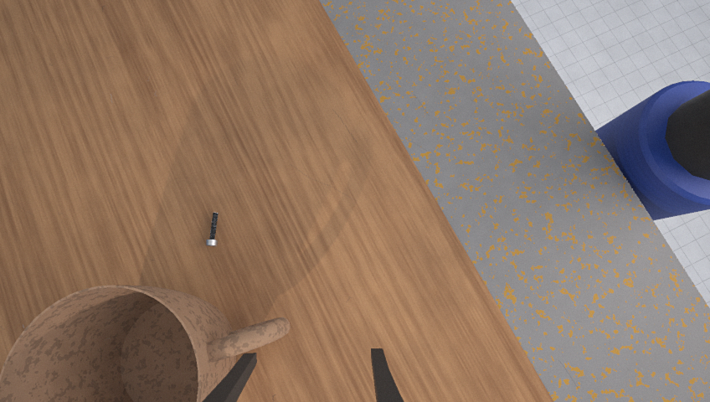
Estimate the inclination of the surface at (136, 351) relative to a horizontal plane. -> 0 degrees
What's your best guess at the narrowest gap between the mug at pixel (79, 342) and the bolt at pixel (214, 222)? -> 0.03 m
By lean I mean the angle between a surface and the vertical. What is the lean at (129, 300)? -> 8 degrees
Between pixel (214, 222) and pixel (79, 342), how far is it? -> 0.10 m
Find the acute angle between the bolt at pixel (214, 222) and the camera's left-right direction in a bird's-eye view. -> 87 degrees
